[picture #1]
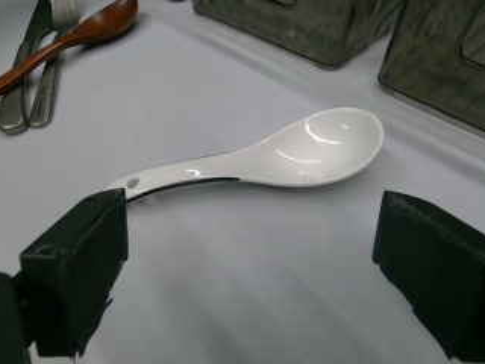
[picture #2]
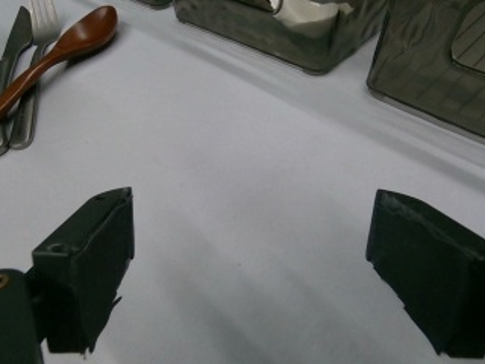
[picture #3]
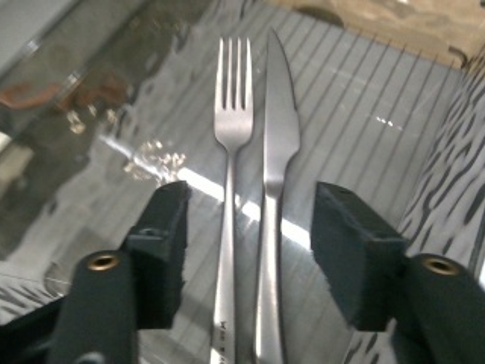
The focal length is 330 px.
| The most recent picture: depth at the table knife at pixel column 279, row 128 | 202 millimetres. |
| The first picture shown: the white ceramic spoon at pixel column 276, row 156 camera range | 157 millimetres. |
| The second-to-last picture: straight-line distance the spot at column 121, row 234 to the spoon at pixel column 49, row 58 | 209 millimetres. |
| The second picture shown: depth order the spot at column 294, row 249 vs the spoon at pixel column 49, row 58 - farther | The spoon at pixel column 49, row 58. |
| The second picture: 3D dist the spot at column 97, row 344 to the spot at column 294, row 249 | 84 millimetres. |
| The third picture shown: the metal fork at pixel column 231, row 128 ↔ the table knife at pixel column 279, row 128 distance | 29 millimetres. |
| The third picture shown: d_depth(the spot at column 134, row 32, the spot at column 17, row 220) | 40 millimetres. |
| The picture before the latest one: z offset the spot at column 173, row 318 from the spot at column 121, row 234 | 40 millimetres. |
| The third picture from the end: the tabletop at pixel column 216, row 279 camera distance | 130 millimetres. |
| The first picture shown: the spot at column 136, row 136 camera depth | 185 millimetres. |
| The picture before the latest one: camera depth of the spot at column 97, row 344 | 117 millimetres. |
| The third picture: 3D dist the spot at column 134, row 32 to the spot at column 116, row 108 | 52 millimetres. |
